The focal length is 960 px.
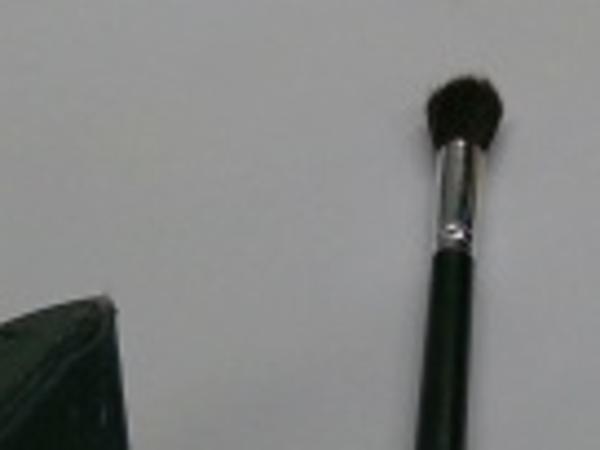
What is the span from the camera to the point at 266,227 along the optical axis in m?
0.281

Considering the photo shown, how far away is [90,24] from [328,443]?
21.5 cm

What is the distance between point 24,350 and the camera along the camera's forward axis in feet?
0.288

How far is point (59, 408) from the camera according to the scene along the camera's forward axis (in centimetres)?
8.5

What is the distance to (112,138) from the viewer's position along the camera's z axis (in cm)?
32.0

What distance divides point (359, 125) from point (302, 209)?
45 mm

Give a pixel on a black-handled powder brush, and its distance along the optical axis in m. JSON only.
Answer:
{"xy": [447, 293], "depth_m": 0.241}

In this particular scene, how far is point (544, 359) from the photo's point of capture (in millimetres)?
235

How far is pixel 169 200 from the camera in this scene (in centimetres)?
29.4

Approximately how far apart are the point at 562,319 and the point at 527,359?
1.7cm

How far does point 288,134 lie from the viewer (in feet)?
1.033

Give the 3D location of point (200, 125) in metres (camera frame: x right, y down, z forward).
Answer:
(-0.031, -0.032, 0.322)

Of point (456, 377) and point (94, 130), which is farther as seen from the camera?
point (94, 130)

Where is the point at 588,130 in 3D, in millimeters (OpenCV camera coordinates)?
(95, -31, 305)

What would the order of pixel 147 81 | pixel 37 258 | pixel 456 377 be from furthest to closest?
pixel 147 81
pixel 37 258
pixel 456 377

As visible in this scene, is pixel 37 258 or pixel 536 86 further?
pixel 536 86

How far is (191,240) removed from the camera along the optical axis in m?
0.280

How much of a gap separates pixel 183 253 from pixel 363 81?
0.099 meters
